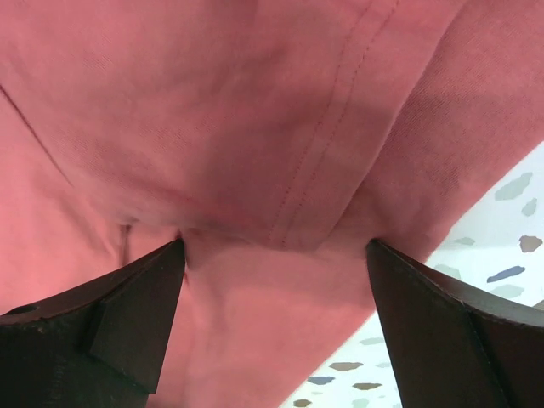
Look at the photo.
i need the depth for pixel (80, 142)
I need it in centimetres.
Around 11.9 centimetres.
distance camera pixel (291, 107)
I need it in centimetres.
Its depth is about 10.7 centimetres.
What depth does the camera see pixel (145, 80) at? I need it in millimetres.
Roughly 105 millimetres from the viewpoint.
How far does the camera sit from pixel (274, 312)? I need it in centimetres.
Approximately 17.2 centimetres.
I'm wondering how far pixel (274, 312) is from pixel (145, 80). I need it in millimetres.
It's about 122 millimetres.
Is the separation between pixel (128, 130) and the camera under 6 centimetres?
no
